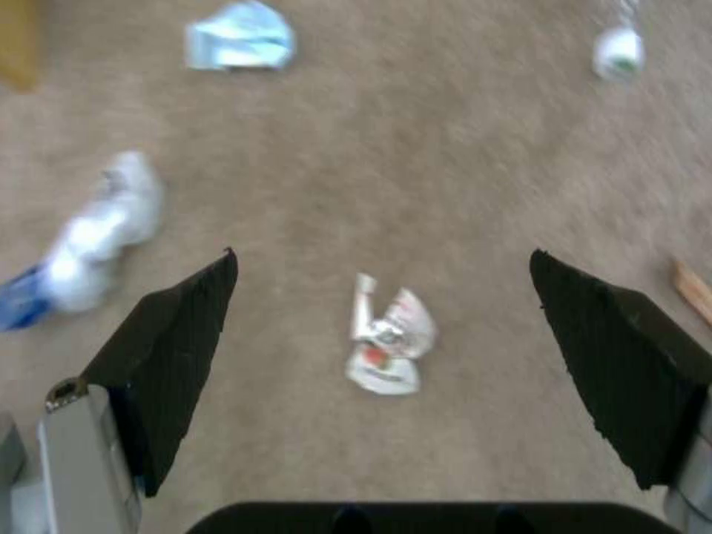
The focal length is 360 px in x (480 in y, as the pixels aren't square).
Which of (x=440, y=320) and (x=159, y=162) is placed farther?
(x=159, y=162)

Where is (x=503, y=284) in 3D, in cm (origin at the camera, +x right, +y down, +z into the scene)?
(12.8, 1.2, 30.8)

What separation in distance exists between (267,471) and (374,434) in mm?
99

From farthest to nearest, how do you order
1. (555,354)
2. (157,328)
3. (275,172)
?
(275,172) → (555,354) → (157,328)

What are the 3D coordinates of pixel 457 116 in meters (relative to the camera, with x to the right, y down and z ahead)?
(0.098, -0.108, 0.342)

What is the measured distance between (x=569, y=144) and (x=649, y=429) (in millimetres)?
295

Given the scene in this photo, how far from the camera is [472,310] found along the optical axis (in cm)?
30.9

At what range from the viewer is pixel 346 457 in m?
0.305

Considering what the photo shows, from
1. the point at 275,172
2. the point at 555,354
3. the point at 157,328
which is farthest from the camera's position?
the point at 275,172

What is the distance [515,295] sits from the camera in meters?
0.304

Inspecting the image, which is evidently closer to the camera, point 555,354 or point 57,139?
point 555,354

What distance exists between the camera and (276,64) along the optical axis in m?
0.379

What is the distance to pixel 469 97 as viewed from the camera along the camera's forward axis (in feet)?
1.128

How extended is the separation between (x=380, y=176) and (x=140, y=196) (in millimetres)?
236

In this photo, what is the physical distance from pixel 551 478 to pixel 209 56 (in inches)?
17.46

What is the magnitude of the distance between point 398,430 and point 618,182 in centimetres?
24.9

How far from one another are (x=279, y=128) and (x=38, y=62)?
13.93 inches

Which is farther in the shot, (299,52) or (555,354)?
(299,52)

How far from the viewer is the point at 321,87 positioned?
0.375 meters

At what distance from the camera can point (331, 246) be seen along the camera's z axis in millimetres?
341

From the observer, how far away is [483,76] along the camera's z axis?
34.5 centimetres

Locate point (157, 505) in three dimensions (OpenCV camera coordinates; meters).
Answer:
(-0.187, 0.168, 0.330)

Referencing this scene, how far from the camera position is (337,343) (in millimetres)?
324
